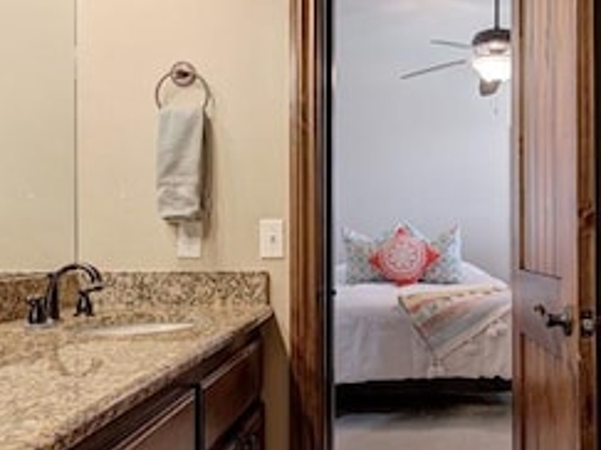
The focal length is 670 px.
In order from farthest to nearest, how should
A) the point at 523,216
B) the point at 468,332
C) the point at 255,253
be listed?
1. the point at 468,332
2. the point at 255,253
3. the point at 523,216

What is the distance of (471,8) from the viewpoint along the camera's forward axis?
4809 mm

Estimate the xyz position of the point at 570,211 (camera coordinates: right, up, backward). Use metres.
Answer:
(0.56, 0.03, -1.31)

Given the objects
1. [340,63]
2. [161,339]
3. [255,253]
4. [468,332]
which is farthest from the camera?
[340,63]

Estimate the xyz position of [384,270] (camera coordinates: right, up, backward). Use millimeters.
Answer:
(691, -360, -5194)

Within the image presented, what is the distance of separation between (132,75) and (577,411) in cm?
165

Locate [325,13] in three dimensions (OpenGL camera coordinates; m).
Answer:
(0.09, 0.67, -2.14)

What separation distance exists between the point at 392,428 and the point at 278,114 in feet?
7.83

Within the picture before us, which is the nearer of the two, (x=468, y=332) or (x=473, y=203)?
(x=468, y=332)

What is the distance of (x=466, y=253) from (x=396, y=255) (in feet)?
3.92

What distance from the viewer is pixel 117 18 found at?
2.21m

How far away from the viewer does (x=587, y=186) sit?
4.13 feet

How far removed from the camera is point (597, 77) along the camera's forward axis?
1.56 m

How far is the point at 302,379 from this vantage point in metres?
2.09

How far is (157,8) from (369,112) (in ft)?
13.3

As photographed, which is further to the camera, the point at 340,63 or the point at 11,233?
the point at 340,63

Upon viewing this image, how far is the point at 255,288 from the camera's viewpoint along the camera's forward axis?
2123mm

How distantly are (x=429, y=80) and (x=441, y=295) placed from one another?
2.54 meters

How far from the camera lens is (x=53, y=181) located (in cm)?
216

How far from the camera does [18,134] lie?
6.74 feet

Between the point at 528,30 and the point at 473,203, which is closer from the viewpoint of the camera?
the point at 528,30

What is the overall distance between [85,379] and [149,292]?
1.10 metres

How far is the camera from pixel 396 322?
13.2 feet
